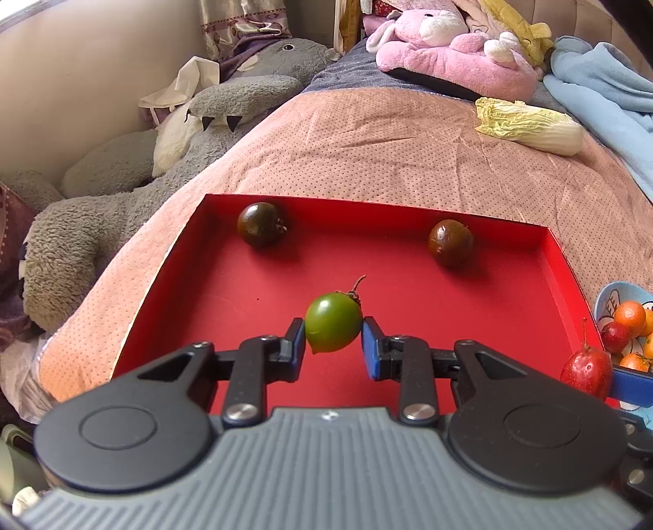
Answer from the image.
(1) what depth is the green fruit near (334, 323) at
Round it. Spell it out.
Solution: Five inches
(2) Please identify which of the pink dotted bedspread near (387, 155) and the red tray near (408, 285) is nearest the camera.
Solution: The red tray
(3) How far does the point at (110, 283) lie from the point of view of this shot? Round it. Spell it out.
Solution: Nine inches
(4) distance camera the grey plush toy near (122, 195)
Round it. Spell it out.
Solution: Twenty-five inches
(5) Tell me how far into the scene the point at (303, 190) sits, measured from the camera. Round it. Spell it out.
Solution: Twelve inches
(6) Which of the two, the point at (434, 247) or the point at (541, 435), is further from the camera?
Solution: The point at (434, 247)
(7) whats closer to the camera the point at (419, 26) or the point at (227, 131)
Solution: The point at (419, 26)
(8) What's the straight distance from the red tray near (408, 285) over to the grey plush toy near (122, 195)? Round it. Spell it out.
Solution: Twenty-nine inches
